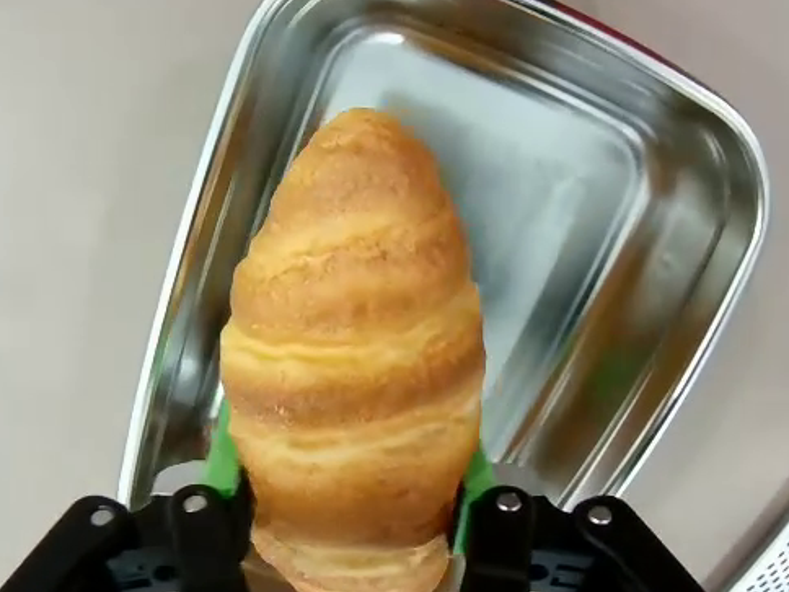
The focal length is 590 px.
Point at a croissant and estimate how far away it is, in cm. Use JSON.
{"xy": [352, 366], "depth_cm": 10.2}
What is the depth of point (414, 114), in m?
0.168
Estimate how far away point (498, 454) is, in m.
0.197
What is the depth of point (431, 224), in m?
0.105
